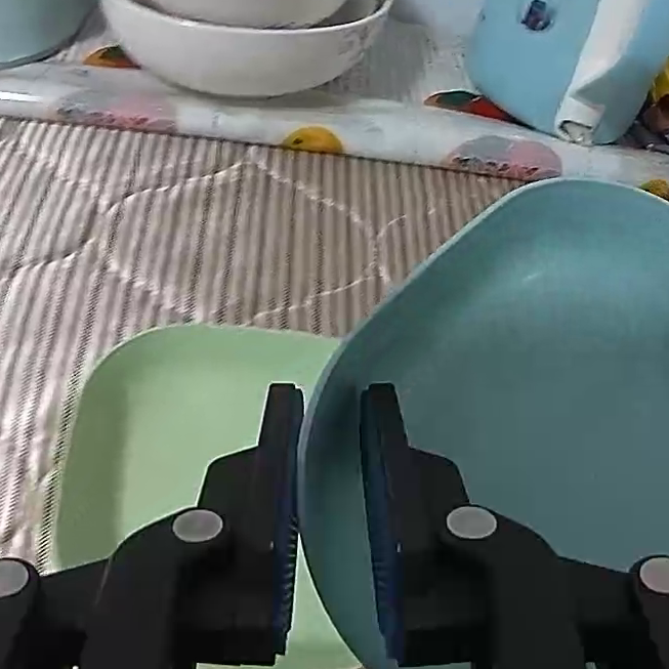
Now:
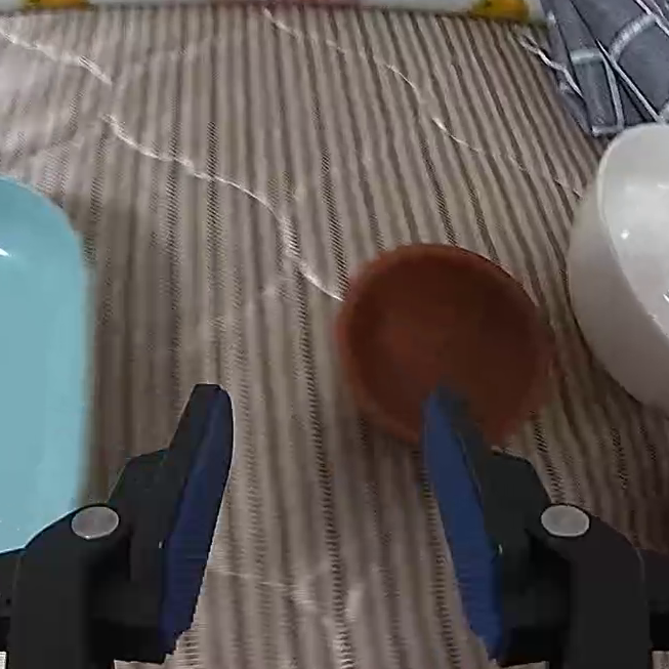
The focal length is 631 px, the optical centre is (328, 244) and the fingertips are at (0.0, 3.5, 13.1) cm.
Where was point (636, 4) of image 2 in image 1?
out of view
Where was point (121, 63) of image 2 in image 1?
[378, 216]
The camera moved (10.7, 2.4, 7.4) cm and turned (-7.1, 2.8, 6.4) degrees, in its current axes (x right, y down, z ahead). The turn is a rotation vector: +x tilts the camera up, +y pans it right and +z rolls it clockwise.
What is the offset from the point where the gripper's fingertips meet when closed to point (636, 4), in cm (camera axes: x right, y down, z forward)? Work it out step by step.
In image 1: out of view, so can't triangulate
Depth by eye ≈ 27.6 cm
Right of the camera ≈ 15.7 cm
Down from the camera ≈ -12.2 cm
From the fingertips = (right, down, depth) - fingertips = (15.7, -12.2, 27.6) - (0.0, 3.5, 13.1) = (15.7, -15.7, 14.5) cm
Between the fingers? no
